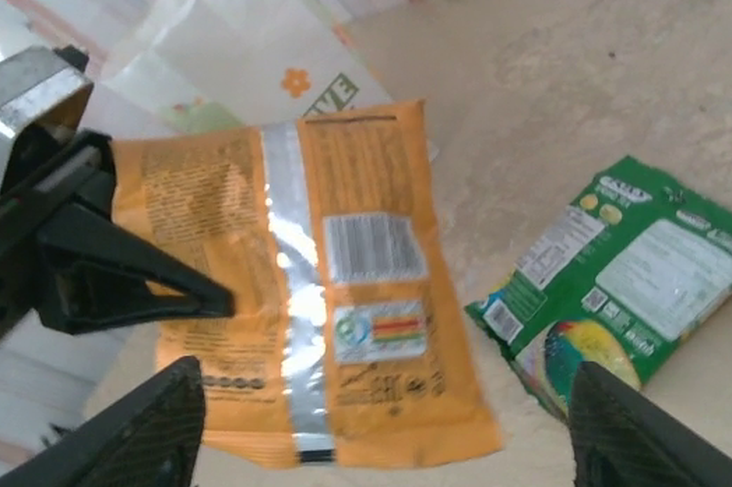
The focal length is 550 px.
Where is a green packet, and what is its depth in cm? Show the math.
Position in the image: (632, 282)
Opposite edges: (515, 369), (712, 201)
Apparent size = sqrt((712 - 515)^2 + (369 - 201)^2) = 259 px
True size: about 16.2 cm
Depth = focal length * true size / apparent size = 550 * 16.2 / 259 = 34.4 cm
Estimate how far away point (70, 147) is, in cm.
25.1
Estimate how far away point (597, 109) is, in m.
0.457
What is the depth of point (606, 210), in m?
0.367
